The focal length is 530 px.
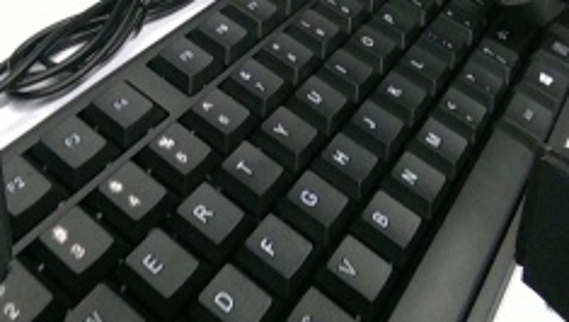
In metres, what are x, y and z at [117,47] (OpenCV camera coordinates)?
(-0.061, -0.041, 0.182)

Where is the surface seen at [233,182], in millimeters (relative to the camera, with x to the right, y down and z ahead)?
(-15, 6, 146)

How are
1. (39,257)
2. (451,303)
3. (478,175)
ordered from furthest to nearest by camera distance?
(478,175)
(451,303)
(39,257)

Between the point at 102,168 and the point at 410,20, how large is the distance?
132 millimetres

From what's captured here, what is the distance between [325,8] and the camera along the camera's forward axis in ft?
0.655

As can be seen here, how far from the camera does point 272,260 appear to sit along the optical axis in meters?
0.135

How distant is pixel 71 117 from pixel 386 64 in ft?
0.364

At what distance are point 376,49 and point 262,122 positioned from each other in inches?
2.17

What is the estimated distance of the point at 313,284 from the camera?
136 millimetres

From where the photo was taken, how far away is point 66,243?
122mm

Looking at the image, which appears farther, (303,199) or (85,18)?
(85,18)

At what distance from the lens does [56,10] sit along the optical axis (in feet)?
0.639

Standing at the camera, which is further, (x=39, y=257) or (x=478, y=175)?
(x=478, y=175)

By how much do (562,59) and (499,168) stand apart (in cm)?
7.3

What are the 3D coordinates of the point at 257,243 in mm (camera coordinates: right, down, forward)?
(-7, 21, 137)

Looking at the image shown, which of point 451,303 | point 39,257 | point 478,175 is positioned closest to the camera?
point 39,257

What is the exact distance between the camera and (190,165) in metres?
0.144

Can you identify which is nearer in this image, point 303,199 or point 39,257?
point 39,257

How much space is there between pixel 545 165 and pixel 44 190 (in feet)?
0.357

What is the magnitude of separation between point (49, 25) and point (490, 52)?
0.167 metres

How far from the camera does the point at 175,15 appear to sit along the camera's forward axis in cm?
21.0

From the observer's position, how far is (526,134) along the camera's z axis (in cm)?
18.8

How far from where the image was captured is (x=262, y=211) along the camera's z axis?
14.7cm
